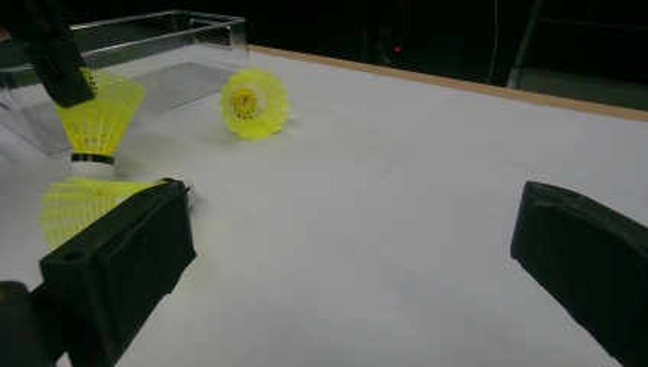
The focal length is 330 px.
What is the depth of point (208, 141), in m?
0.312
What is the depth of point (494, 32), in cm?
143.3
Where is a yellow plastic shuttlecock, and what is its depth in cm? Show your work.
Position in the image: (255, 106)
Edge pixels: (254, 68), (254, 138)
Size in pixels = 138 - 68 = 70 px
Real size ~ 6.3 cm
Distance from the camera = focal length * real size / size in pixels = 330 * 6.3 / 70 = 29.7 cm
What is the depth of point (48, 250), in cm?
20.0
